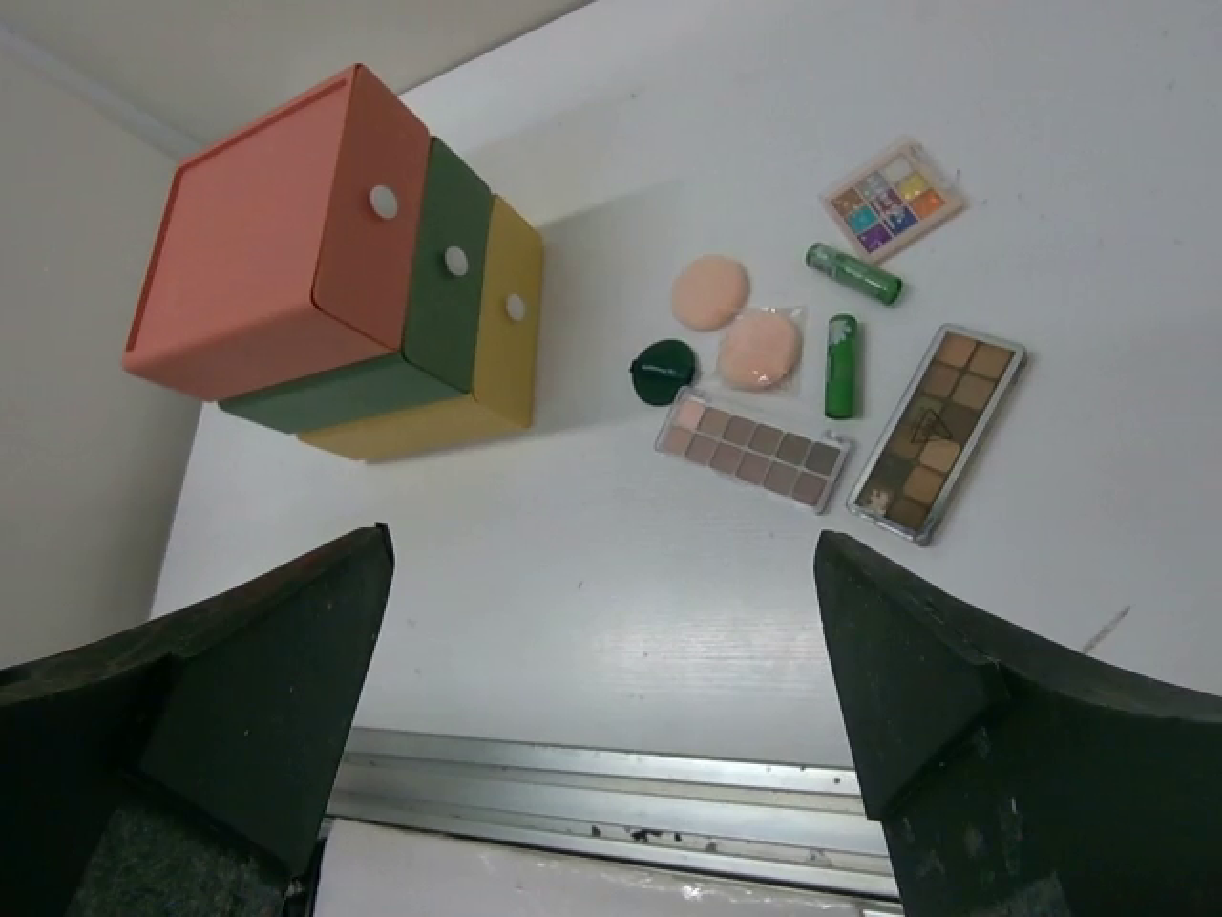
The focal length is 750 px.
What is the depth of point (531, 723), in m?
0.527
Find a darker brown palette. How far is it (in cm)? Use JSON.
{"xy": [938, 432], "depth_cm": 44.3}
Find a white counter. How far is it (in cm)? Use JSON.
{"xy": [573, 574], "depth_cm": 54.6}
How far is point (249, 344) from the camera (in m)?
0.474
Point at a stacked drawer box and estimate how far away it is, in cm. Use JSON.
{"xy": [325, 249], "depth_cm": 44.3}
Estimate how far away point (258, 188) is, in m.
0.503
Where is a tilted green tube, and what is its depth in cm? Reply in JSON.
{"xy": [852, 274], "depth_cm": 49.3}
